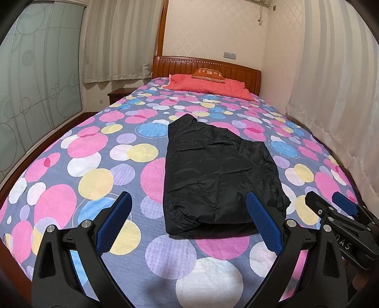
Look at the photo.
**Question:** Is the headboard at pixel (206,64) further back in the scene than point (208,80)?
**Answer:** Yes

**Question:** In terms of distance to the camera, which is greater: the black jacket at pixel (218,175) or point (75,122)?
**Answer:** Point (75,122)

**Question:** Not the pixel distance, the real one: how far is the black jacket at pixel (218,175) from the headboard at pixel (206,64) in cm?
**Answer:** 180 cm

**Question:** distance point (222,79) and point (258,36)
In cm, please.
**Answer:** 99 cm

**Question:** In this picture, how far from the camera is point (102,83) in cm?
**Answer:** 177 cm

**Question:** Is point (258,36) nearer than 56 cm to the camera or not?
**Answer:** No

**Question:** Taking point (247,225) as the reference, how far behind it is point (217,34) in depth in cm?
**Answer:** 116 cm

